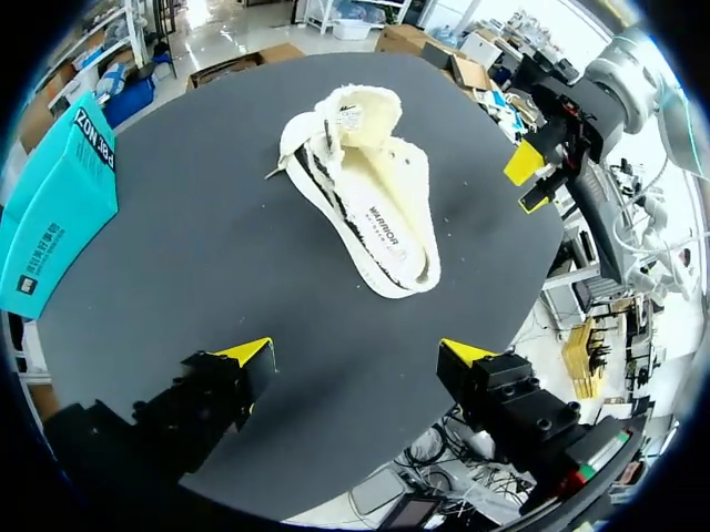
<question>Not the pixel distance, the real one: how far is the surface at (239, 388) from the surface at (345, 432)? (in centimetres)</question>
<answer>20.3</answer>
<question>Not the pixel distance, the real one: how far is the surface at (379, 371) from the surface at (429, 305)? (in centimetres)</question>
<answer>9.9</answer>
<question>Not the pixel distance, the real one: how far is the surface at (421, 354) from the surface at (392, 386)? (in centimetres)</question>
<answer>5.1</answer>
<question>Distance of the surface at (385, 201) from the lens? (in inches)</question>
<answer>10.5</answer>
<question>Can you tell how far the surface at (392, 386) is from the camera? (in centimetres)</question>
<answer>23.4</answer>
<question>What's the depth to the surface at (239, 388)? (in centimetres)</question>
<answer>6.7</answer>
